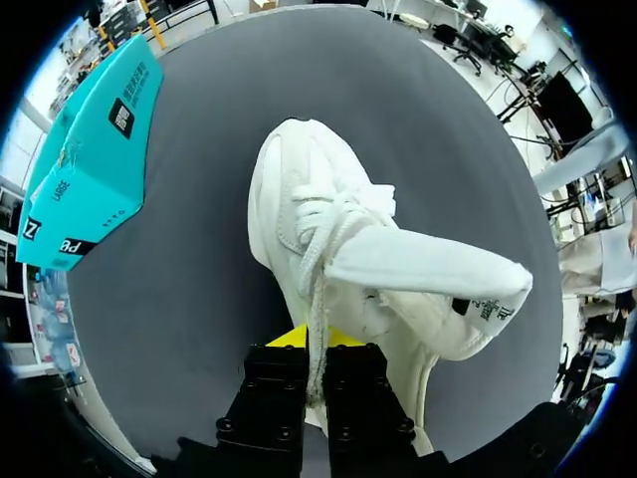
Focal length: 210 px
In this picture, how far from the camera is the spot at pixel column 274, row 319? Answer in millimeters. Format: JSON
=> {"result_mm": 192}
I want to know how far the spot at pixel column 227, row 165 is from the camera. Answer in millimeters. Format: JSON
=> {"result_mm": 220}
Assess if the spot at pixel column 496, row 233 is at a larger distance from the camera than the spot at pixel column 173, row 392. Format: JSON
=> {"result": true}
How far off is the spot at pixel column 154, row 346 from whoever took this picture? Answer in millimeters. Format: JSON
=> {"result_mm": 178}
Tell me how far into the scene the spot at pixel column 402, row 109 sits, measured from the camera. Answer in millimeters. Format: JSON
=> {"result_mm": 246}
